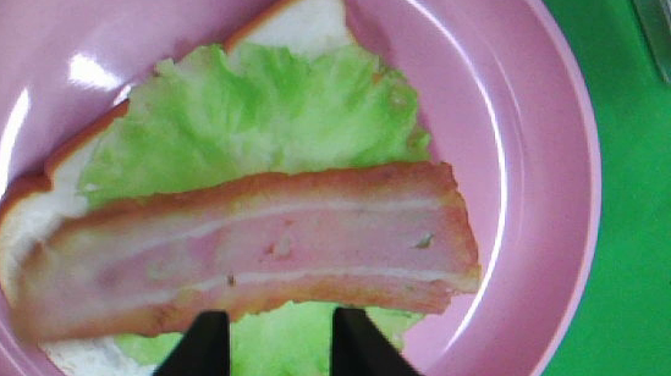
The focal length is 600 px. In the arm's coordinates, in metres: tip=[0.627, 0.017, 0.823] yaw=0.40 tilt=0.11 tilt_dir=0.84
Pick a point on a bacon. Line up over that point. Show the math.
Bacon: at (257, 250)
Spot straight below the gripper: (253, 241)
Offset right in the image: about 0.001 m
Offset up in the image: about -0.004 m
Image right, in the arm's axes = (cos(yaw), sin(yaw)) = (cos(0.40), sin(0.40)) = (0.921, 0.389)
Image up, in the arm's axes = (-sin(yaw), cos(yaw)) = (-0.389, 0.921)
Move = offset right * image right + offset up * image up = 0.001 * (0.921, 0.389) + (-0.004) * (-0.389, 0.921) = (0.002, -0.003) m
New position = tip + move = (0.627, 0.017) + (0.002, -0.003) = (0.629, 0.014) m
Distance to move = sqrt(0.002^2 + (-0.003)^2) = 0.004 m
Lined up before moving (within 0.02 m)? 0.004 < 0.02, so yes
